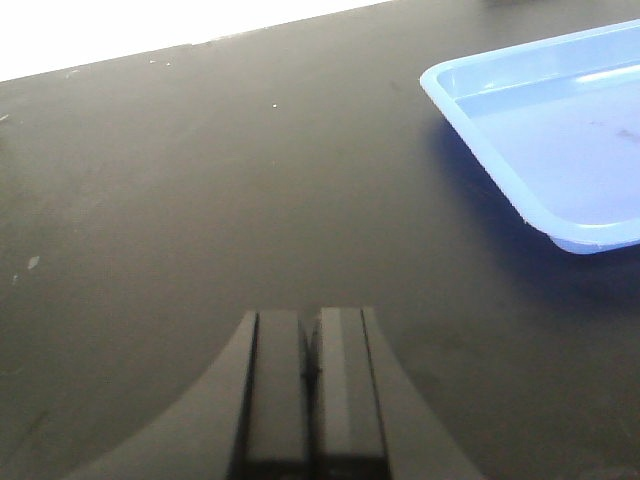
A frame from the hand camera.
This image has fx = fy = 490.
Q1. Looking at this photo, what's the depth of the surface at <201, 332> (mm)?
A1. Roughly 285 mm.

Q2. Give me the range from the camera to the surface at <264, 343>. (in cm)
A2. I'd say 9.8 cm.

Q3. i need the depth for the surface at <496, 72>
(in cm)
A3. About 43.8 cm.

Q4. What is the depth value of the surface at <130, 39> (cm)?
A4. That's 75.6 cm.

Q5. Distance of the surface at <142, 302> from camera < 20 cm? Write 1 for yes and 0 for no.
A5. 0

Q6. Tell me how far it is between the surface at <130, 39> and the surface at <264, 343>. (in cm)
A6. Around 76.8 cm.

